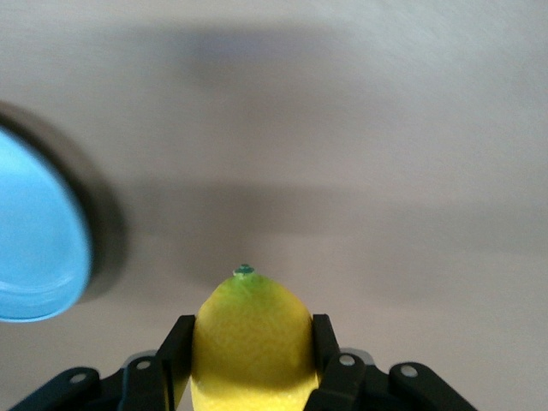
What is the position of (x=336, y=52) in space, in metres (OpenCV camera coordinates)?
(0.037, -0.094, 0.201)

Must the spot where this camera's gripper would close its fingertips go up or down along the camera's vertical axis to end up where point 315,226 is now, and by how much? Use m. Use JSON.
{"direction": "up", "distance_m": 0.045}

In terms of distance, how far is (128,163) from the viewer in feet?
0.826

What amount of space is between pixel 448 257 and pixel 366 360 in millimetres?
176

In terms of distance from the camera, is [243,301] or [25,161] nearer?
[243,301]

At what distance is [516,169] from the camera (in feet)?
0.720

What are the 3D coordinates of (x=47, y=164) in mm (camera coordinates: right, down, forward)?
(-168, -31, 241)

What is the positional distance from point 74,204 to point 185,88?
0.125m

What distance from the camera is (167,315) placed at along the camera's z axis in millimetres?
321

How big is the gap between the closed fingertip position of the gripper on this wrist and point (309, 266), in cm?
11.8

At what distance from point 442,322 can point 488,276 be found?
0.058 meters

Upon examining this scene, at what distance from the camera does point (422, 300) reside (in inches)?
10.93

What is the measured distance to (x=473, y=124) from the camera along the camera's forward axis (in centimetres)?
21.0

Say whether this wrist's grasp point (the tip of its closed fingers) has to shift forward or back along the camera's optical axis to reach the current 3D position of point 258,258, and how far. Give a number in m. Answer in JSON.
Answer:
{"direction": "forward", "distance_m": 0.114}

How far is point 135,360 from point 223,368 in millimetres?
33

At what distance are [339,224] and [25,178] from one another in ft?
0.815

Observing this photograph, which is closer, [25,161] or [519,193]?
[519,193]

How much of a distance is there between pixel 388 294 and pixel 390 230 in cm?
6.3

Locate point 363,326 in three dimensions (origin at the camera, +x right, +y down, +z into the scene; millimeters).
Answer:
(79, 108, 298)

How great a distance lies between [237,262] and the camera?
28.2 cm

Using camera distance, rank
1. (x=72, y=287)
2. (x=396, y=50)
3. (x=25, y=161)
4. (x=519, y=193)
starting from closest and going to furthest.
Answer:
(x=396, y=50) → (x=519, y=193) → (x=25, y=161) → (x=72, y=287)

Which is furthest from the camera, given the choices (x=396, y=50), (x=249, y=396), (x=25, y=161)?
(x=25, y=161)

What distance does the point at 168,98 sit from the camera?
22.6 cm

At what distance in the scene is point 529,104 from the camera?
0.201 meters

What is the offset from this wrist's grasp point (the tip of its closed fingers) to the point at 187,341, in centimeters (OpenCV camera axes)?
(-2.6, -0.4, -2.6)

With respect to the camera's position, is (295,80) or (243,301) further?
(295,80)

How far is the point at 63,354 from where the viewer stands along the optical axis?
0.370 meters
